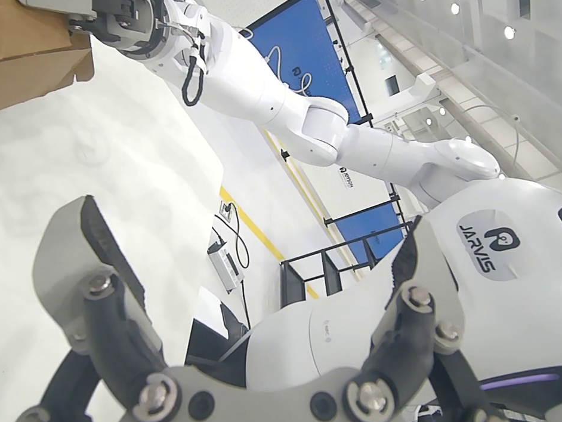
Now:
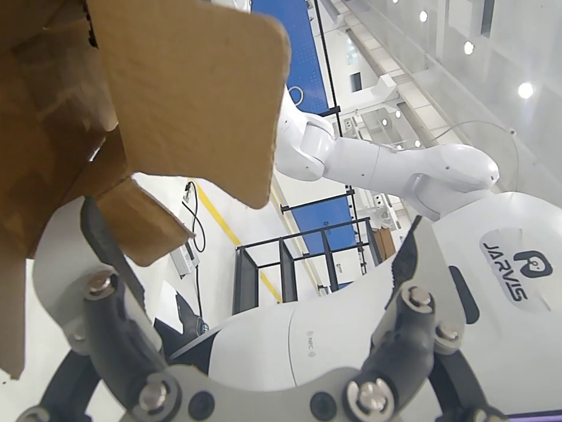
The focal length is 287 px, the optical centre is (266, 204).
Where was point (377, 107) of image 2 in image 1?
[419, 107]
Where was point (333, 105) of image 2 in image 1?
[365, 113]
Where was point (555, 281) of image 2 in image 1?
[524, 252]
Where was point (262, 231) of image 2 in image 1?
[305, 245]
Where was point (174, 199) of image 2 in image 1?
[205, 214]
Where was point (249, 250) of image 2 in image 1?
[293, 264]
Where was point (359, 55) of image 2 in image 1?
[392, 59]
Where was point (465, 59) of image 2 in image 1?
[508, 45]
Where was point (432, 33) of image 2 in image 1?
[468, 24]
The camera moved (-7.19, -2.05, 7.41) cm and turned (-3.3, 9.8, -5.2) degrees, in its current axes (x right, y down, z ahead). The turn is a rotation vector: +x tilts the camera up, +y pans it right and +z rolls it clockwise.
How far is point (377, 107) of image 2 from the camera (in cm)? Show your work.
Same point in image 1: (419, 107)
Lens distortion: small
With the camera's turn undone = (419, 107) rotated by (3.3, -9.8, 5.2) degrees = (371, 108)
Disparity in x = 371 − 377 = -6 px, too small to triangulate
Depth ≈ 552.4 cm
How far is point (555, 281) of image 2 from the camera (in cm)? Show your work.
Same point in image 1: (524, 252)
Lens distortion: too large to triangulate
Depth ≈ 27.0 cm
